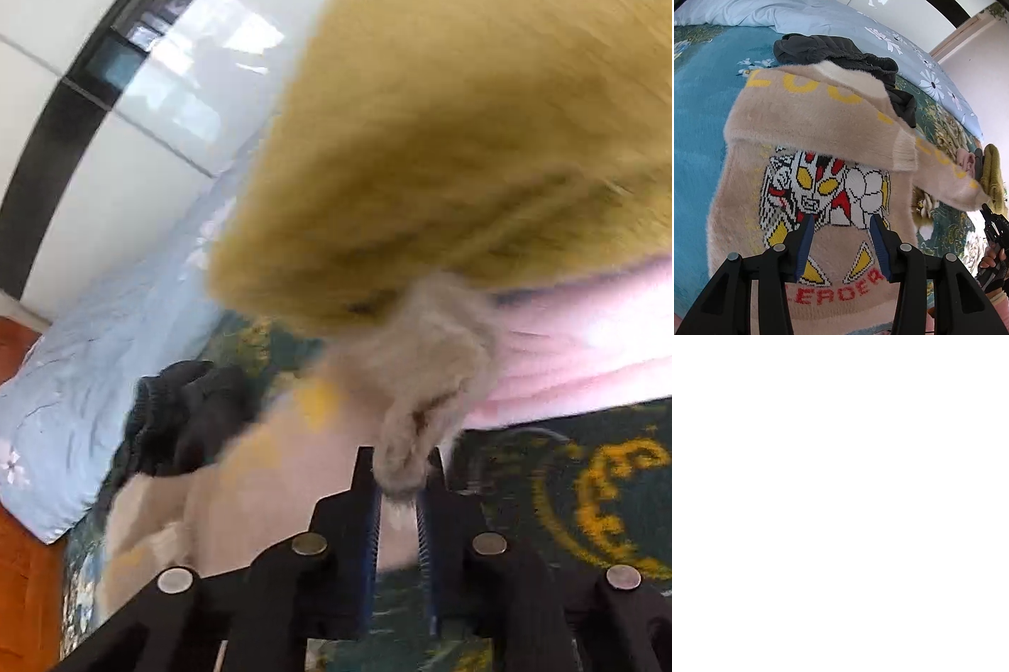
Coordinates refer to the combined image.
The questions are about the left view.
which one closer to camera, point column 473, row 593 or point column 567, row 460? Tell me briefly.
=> Point column 473, row 593, I think.
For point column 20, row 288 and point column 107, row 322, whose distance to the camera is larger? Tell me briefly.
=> Point column 20, row 288, I'd say.
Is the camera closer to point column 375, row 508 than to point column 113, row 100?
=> Yes
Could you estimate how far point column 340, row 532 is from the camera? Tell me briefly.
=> Estimated at 0.088 m.
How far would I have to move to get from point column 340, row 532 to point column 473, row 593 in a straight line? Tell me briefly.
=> That's roughly 0.032 m.
